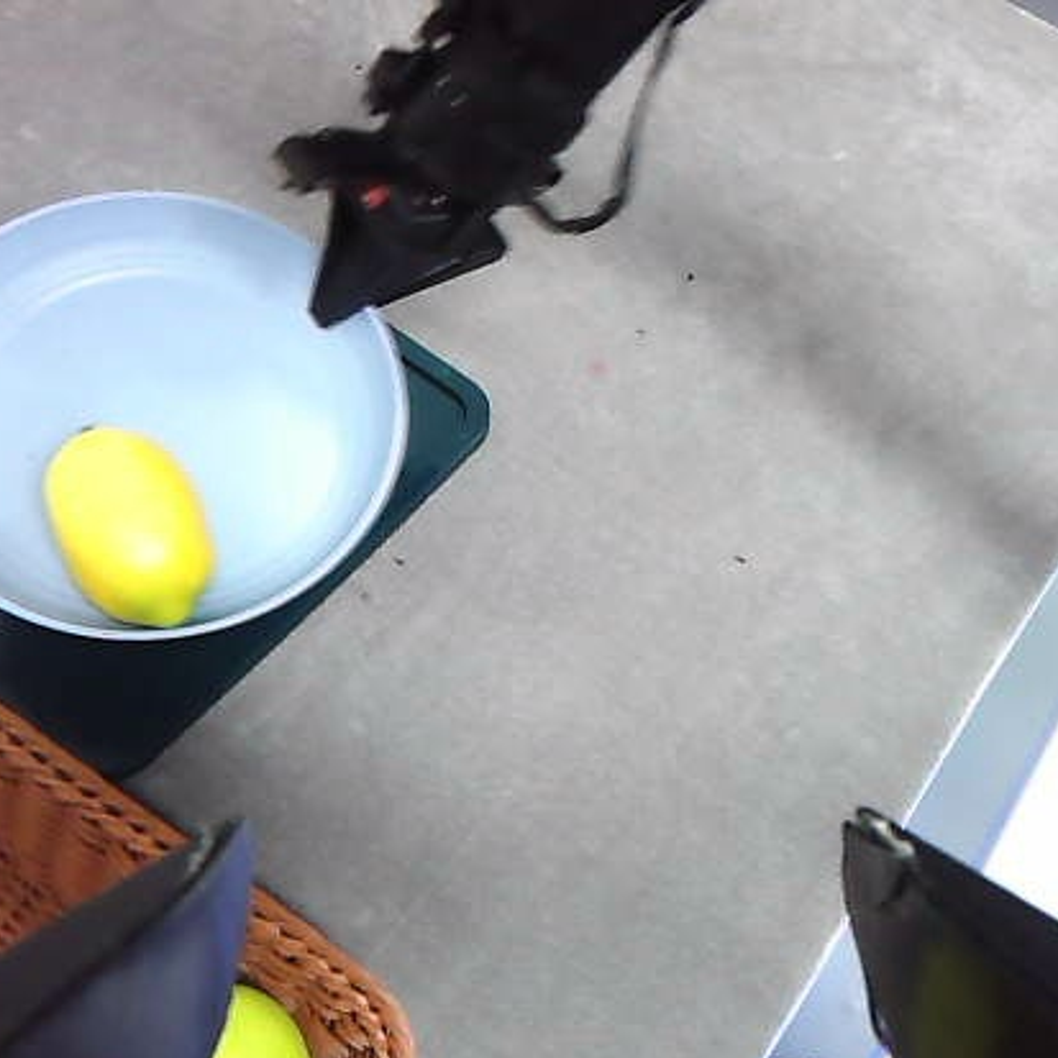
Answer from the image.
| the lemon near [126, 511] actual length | 85 mm |
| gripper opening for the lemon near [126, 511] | 56 mm |
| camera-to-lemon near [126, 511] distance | 464 mm |
